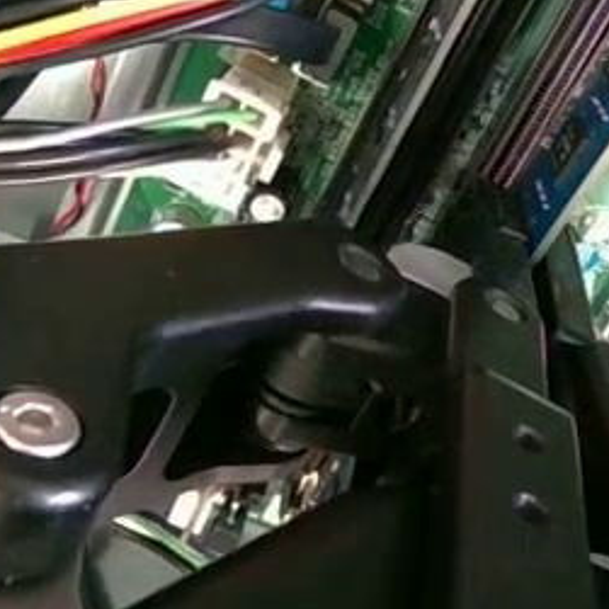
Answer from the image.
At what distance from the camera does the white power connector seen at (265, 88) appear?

Depth: 152 millimetres.

